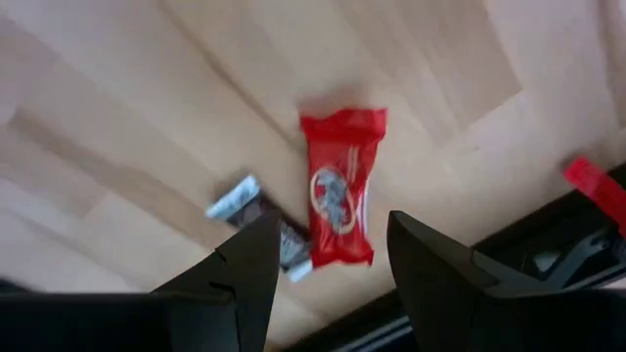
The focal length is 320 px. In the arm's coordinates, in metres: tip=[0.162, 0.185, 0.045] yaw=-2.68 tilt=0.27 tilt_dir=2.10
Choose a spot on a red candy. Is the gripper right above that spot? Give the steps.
Red candy: pixel (344, 136)
Spot straight below the gripper: (334, 162)
Error right in the picture ≈ 0.004 m
Error up in the picture ≈ 0.013 m
Picture right, in the arm's axes = (cos(yaw), sin(yaw)) = (cos(-2.68), sin(-2.68)) = (-0.895, -0.445)
Picture up, in the arm's axes = (-sin(yaw), cos(yaw)) = (0.445, -0.895)
Move = error right × picture right + error up × picture up = 0.004 × (-0.895, -0.445) + 0.013 × (0.445, -0.895) = (0.002, -0.013) m
Target = tip + move = (0.162, 0.185) + (0.002, -0.013) = (0.164, 0.172) m
Length of the move = √(0.002² + (-0.013)²) = 0.013 m
Lined up (within 0.02 m)? 0.013 < 0.02, so yes
